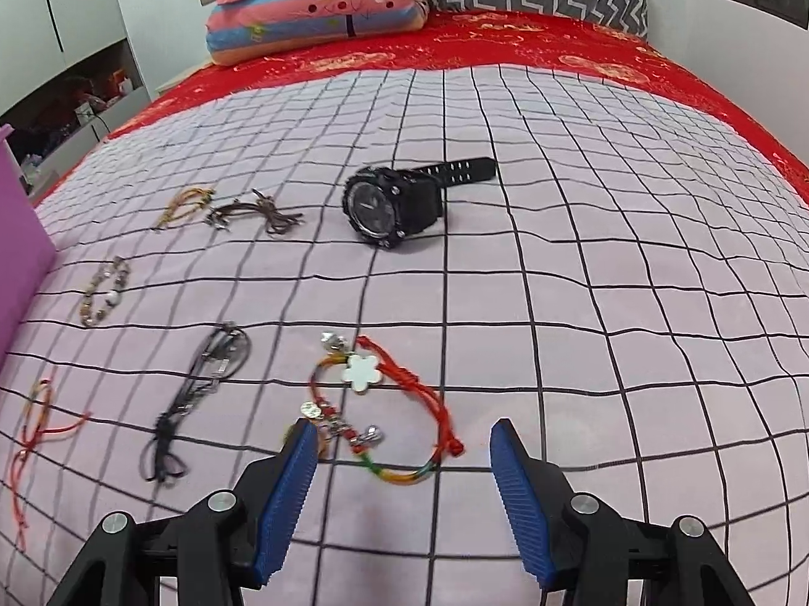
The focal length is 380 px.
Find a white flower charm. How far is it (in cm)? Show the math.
Position in the image: (362, 373)
Endpoints: (343, 372), (382, 375)
Size in pixels = √((382 - 343)² + (375 - 372)²) = 39 px
Physical size ≈ 2.0 cm
Distance = focal length × physical size / size in pixels = 380 × 2.0 / 39 = 19.5 cm
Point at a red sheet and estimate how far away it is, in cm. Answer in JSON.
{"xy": [455, 39], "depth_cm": 75.2}
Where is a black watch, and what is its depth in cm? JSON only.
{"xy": [389, 206], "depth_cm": 22.4}
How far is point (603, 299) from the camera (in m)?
0.207
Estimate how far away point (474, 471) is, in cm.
15.6
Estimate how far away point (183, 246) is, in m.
0.275
